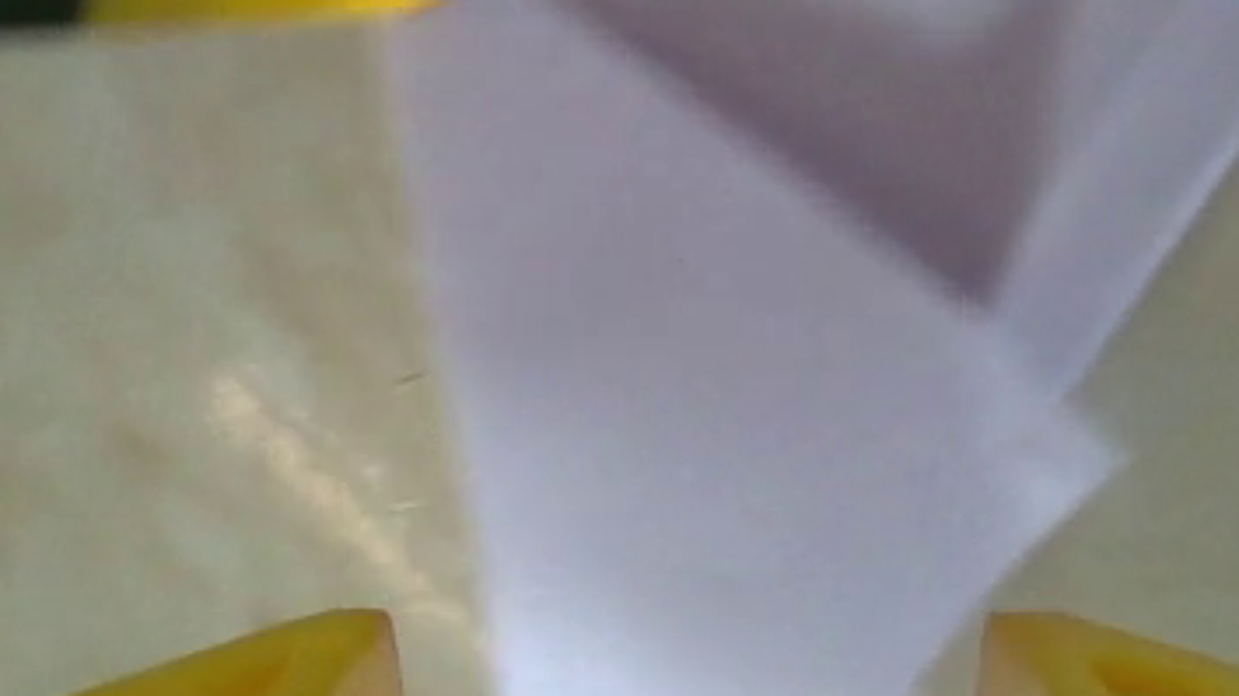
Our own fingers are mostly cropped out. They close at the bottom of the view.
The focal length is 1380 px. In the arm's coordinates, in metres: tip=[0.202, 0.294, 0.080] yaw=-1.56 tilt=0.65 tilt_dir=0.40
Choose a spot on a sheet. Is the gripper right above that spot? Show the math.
Sheet: at (719, 501)
Where the gripper would land: (852, 548)
Offset right in the image: about -0.016 m
Offset up in the image: about 0.004 m
Image right, in the arm's axes = (cos(yaw), sin(yaw)) = (cos(-1.56), sin(-1.56)) = (0.011, -1.000)
Image up, in the arm's axes = (-sin(yaw), cos(yaw)) = (1.000, 0.011)
Move = offset right * image right + offset up * image up = -0.016 * (0.011, -1.000) + 0.004 * (1.000, 0.011) = (0.004, 0.016) m
Goal = tip + move = (0.202, 0.294) + (0.004, 0.016) = (0.206, 0.310) m
Length of the move = sqrt(0.004^2 + 0.016^2) = 0.016 m
Lined up (within 0.02 m)? 0.016 < 0.02, so yes
